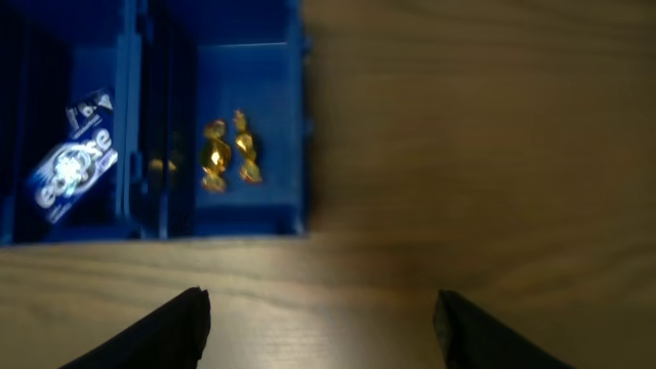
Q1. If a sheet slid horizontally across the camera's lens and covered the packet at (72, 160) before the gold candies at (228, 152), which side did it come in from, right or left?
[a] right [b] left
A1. [b]

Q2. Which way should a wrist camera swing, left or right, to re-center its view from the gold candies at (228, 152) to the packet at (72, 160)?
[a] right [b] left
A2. [b]

